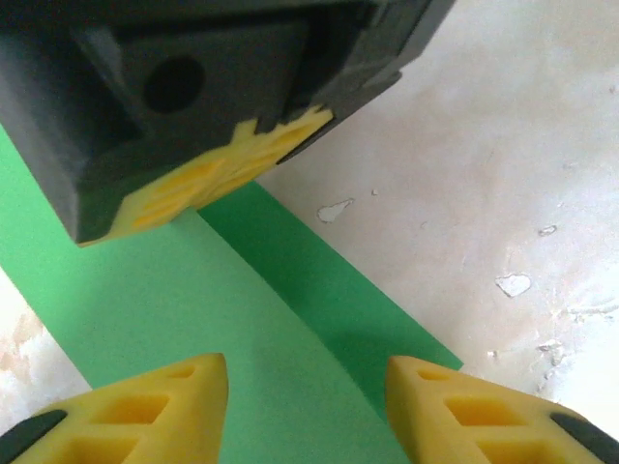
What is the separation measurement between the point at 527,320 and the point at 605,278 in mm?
21

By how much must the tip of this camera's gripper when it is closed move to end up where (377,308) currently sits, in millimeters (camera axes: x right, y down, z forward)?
(21, -12, 20)

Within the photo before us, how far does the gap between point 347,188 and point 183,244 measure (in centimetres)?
6.0

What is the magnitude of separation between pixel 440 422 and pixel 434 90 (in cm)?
8.8

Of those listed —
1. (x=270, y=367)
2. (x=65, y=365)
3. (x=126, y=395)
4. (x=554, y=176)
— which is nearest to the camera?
(x=126, y=395)

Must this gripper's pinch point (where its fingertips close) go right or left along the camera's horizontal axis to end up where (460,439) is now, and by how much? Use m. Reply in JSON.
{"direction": "right", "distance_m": 0.023}

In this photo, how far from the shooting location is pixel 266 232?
127 millimetres

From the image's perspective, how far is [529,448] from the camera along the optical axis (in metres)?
0.059

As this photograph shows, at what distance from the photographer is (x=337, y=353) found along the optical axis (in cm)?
11.7

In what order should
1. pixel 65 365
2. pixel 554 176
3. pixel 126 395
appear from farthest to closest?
pixel 65 365, pixel 554 176, pixel 126 395

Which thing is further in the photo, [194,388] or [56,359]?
[56,359]

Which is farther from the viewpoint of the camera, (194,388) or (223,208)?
(223,208)

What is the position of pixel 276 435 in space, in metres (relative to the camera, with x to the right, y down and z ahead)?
(-0.009, 0.064, 0.121)

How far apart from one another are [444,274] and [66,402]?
0.093m

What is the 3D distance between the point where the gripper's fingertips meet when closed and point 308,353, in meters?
0.026

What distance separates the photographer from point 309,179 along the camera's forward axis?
122 mm

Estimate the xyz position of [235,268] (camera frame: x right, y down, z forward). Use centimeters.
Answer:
(-2.3, 1.1, 12.8)

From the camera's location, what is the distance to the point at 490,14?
10.4cm

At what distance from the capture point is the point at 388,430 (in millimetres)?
111

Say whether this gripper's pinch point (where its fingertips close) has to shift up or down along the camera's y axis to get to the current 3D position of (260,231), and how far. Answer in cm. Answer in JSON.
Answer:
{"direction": "up", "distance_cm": 3.6}

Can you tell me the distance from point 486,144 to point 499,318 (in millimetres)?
47

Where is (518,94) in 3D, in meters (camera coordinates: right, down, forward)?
(0.058, -0.038, 0.101)

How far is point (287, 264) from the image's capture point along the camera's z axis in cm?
12.4

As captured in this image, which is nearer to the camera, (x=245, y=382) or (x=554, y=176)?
(x=554, y=176)

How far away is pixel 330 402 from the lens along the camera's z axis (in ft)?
0.383

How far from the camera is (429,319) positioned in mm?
108

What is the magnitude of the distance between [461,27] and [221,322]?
116 millimetres
